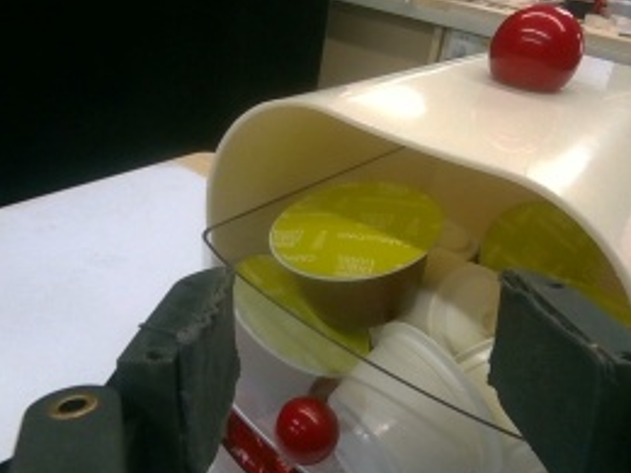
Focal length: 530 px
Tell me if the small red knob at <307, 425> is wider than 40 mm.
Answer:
No.
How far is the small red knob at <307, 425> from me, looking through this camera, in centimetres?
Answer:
~13.3 cm.
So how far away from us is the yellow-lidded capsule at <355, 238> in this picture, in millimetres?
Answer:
~158 mm.
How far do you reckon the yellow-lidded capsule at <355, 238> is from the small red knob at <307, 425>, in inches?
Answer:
~2.2 in.
